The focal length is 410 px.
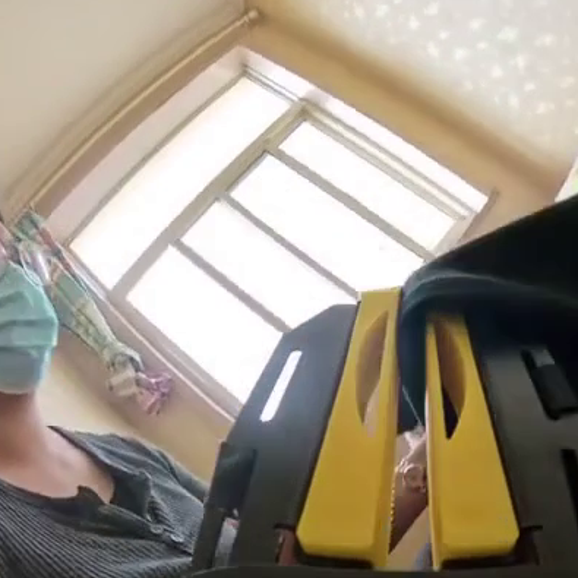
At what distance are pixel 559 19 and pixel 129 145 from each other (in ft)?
8.925

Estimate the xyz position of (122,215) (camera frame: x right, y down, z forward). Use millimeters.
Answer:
(-1205, -509, 2887)

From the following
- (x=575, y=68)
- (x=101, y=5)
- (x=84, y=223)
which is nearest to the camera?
(x=575, y=68)

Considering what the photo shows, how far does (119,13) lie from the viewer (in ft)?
7.285

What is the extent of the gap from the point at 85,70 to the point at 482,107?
8.257ft

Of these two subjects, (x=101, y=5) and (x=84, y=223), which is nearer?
(x=101, y=5)

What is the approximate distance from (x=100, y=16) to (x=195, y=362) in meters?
2.168

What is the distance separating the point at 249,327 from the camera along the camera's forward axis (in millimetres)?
2540

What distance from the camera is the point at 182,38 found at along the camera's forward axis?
271.6cm

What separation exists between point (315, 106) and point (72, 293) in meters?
2.046

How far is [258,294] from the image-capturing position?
8.511 ft

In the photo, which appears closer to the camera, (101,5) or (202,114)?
(101,5)

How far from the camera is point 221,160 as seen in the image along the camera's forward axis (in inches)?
114.26

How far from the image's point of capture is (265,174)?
9.377 feet

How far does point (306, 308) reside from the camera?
98.14 inches

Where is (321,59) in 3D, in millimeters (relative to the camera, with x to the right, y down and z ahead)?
(154, -1659, 2757)

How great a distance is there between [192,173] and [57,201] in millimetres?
949

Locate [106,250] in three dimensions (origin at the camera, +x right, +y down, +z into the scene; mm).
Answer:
(-1288, -262, 2820)

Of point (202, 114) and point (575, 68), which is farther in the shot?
point (202, 114)

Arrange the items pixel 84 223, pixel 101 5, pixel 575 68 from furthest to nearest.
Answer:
pixel 84 223 > pixel 101 5 > pixel 575 68

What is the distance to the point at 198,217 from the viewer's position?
110.26 inches

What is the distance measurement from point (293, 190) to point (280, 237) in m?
0.361

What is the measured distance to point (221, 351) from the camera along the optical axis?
2521 millimetres
